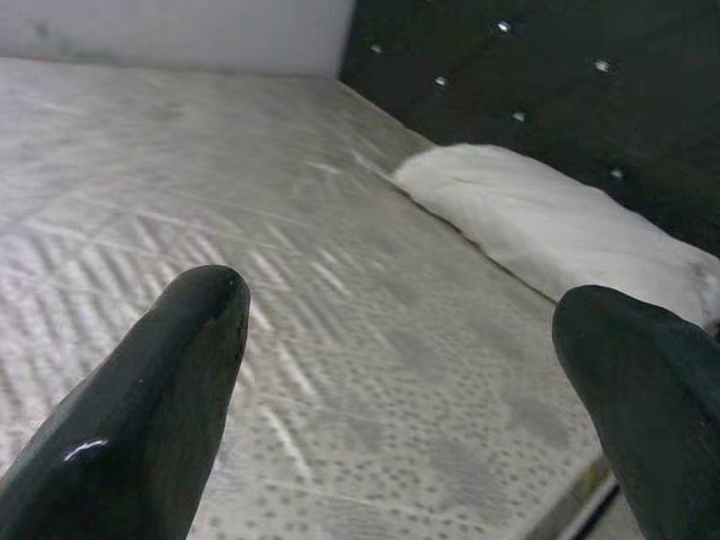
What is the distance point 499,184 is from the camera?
0.980m

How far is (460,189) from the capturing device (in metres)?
1.003

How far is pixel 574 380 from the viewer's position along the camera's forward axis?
9.8 centimetres

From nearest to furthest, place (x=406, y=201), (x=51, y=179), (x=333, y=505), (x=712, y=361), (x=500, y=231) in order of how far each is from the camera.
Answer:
1. (x=712, y=361)
2. (x=333, y=505)
3. (x=51, y=179)
4. (x=500, y=231)
5. (x=406, y=201)

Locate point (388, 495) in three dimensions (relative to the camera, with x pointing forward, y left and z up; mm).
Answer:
(505, -30, -231)

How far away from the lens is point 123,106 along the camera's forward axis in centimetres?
108.3

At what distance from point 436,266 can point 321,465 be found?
0.473 m

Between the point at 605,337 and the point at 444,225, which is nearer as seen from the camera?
the point at 605,337

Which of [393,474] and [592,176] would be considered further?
[592,176]

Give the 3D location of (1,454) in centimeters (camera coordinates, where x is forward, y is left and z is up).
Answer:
(44.5, 31.3, -16.1)

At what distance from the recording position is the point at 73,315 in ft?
1.926

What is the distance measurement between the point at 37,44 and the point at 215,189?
0.667 meters

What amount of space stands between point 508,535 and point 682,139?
36.38 inches

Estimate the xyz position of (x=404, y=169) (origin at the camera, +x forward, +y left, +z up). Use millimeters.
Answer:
(1090, -99, 220)

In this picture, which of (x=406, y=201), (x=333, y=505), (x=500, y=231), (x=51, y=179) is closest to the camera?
(x=333, y=505)

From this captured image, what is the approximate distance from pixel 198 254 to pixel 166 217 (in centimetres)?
10.9

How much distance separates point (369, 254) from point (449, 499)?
1.468 feet

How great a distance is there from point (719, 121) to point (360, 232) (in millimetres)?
761

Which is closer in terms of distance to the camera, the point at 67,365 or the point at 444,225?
the point at 67,365

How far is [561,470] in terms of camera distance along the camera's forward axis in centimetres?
59.5

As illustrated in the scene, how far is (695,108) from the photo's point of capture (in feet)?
3.279

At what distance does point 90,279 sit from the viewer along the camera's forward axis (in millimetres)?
641

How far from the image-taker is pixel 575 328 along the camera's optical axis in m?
0.095
